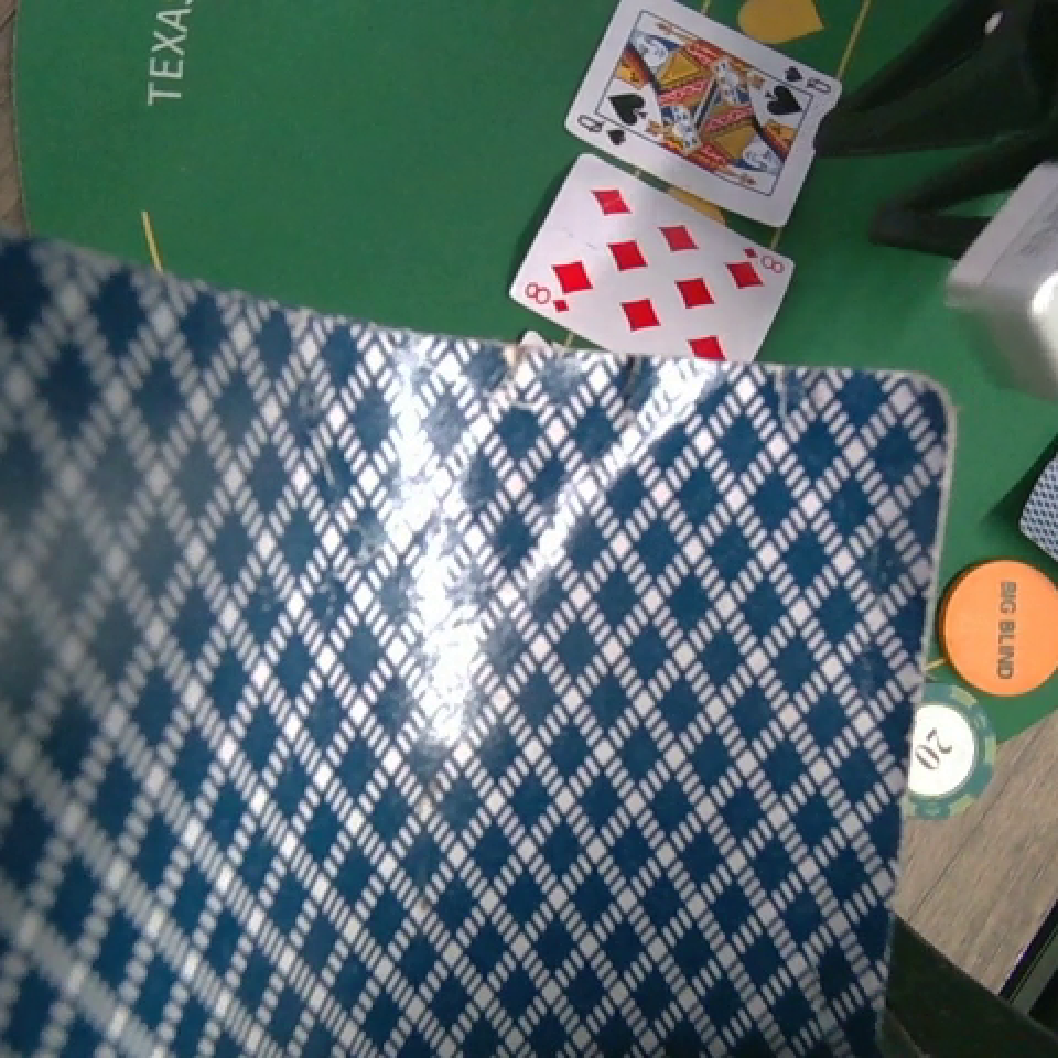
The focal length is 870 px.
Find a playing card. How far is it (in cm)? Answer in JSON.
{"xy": [713, 111], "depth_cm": 30.4}
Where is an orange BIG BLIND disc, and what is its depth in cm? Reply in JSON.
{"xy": [1001, 611], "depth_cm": 30.7}
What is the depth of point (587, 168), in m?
0.297
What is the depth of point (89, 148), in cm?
28.0
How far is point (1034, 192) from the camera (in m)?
0.200
